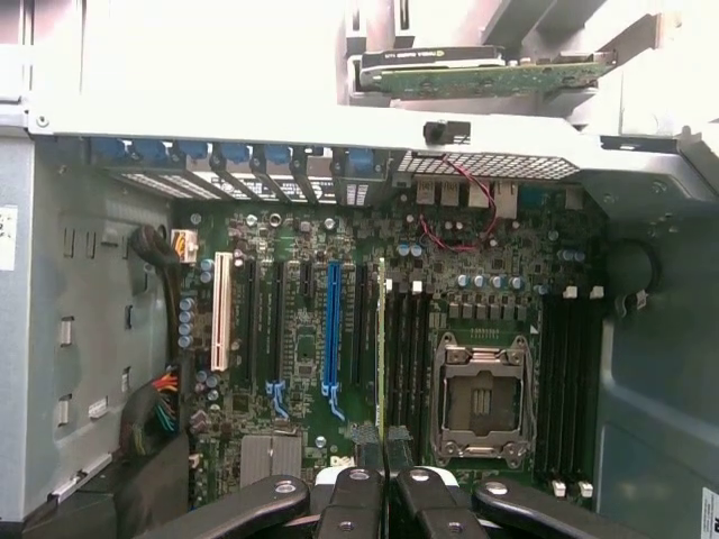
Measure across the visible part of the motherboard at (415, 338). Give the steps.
Actual size ≈ 29.3 cm
Edges: (182, 354), (566, 329)
Size in pixels = √((566 - 182)² + (354 - 329)²) = 385 px
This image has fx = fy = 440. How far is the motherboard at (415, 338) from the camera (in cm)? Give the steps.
Depth = focal length × actual size / size in pixels = 440 × 29.3 / 385 = 33.5 cm
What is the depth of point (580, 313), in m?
0.34
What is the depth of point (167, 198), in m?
0.32
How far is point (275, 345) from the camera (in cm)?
32.8
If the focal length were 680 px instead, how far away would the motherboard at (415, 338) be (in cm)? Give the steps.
Depth = focal length × actual size / size in pixels = 680 × 29.3 / 385 = 51.8 cm
